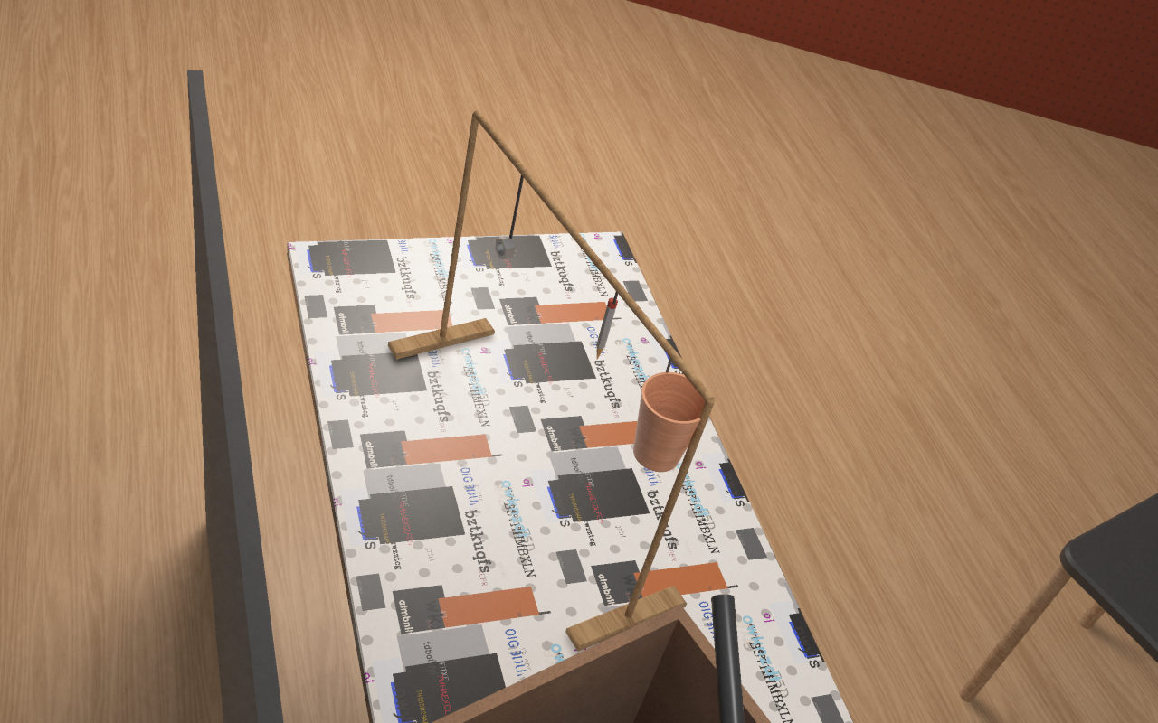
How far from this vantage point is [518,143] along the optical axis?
3418 millimetres

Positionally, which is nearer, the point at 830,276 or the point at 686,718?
the point at 686,718

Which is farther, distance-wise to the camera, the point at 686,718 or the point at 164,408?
the point at 164,408

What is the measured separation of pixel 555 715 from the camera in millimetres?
1215

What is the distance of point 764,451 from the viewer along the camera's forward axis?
2720 millimetres

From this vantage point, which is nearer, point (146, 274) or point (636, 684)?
point (636, 684)

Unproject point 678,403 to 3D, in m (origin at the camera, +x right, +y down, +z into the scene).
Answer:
(0.106, 0.045, 1.283)

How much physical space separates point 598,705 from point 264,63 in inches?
105.66

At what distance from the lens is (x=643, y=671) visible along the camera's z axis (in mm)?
1273

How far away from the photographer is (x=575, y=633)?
1.434m

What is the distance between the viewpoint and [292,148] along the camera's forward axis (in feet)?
10.492

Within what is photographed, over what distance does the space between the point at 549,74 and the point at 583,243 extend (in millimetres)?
2496

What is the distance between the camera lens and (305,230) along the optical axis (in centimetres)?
296.7

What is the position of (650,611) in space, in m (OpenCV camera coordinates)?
(0.089, 0.309, 1.478)

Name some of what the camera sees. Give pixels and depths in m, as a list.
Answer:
- cup [661,432]: 1.229 m
- nut [505,248]: 1.488 m

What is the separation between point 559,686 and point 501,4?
10.508 ft

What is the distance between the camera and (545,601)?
147.4 cm

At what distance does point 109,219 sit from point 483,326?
4.862ft
